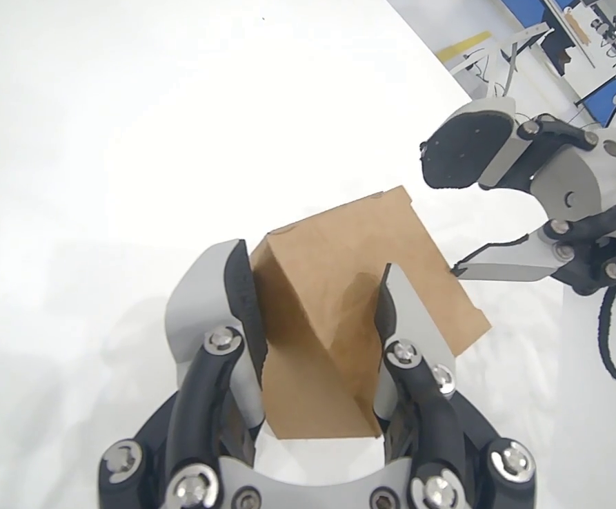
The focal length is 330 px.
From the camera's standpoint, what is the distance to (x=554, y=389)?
327 mm

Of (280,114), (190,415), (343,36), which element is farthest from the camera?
(343,36)

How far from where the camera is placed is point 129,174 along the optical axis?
0.624 feet

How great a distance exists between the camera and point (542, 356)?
340 mm

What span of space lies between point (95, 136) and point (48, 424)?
151mm

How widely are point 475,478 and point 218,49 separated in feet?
1.061

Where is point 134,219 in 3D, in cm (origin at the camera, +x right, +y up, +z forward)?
(-9.4, 1.9, 18.1)

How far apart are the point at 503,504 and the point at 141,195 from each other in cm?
20.3

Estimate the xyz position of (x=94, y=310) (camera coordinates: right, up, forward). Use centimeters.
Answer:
(-9.9, -2.6, 15.1)

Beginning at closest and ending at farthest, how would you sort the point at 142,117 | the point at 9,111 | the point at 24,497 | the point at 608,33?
the point at 24,497
the point at 9,111
the point at 142,117
the point at 608,33

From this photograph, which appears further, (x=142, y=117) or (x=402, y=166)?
(x=402, y=166)

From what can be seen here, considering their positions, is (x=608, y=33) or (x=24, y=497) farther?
(x=608, y=33)

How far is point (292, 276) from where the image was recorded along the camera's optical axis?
118mm

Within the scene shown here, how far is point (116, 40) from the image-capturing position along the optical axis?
0.745 feet

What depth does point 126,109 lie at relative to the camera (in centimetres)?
20.8

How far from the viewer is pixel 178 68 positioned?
0.246 metres

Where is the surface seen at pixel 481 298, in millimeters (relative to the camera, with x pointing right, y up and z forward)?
(173, -44, 322)

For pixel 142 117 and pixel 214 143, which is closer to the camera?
pixel 142 117

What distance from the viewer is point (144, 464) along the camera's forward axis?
0.060m

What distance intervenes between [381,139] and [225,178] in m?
0.196

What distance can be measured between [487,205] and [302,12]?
1.051 ft

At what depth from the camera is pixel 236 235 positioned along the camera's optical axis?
21.0 cm

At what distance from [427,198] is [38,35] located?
0.336 m
